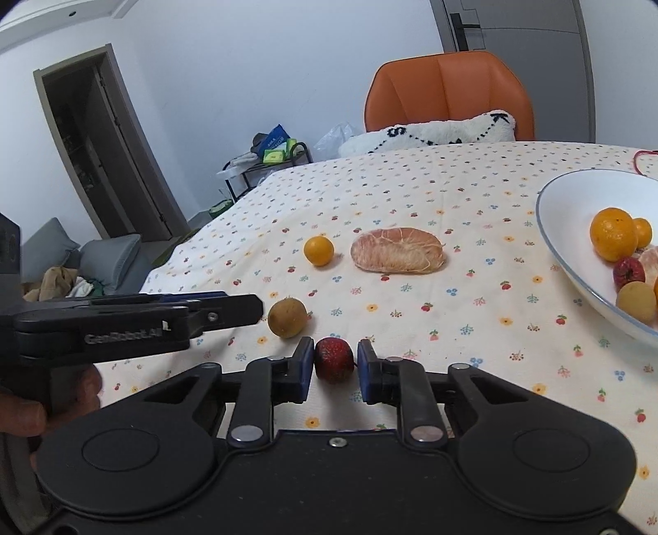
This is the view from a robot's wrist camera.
If you measured straight from the strawberry @ (333,357) to the bowl @ (553,243) with a ruler, what would you get? Give it in metres. Format: JSON
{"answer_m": 0.142}
How much is the distance from the small orange @ (319,250) to the surface at (302,241)? Give it in metres. Format: JSON
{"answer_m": 0.061}
Which object has the greater depth, the small orange @ (319,250) or the strawberry @ (333,357)? Format: JSON
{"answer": "small orange"}
